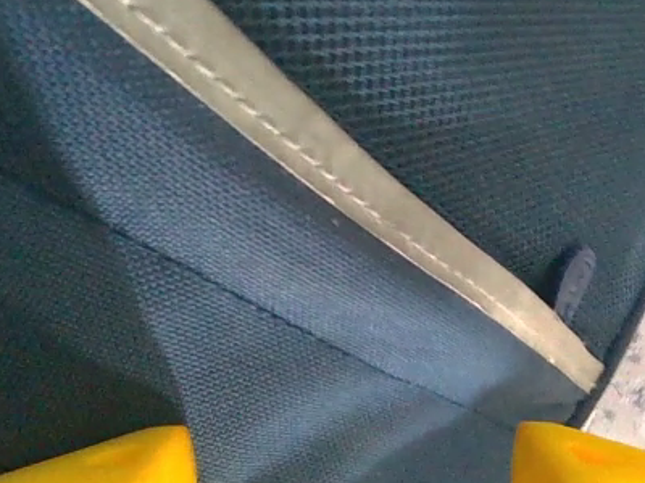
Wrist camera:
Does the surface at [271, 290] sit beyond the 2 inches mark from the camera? Yes.
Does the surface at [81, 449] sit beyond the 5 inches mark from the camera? No.
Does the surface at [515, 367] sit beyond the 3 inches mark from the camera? Yes.
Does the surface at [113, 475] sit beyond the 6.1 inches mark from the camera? No.
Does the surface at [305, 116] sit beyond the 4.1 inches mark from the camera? No.
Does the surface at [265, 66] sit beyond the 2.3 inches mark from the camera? Yes.
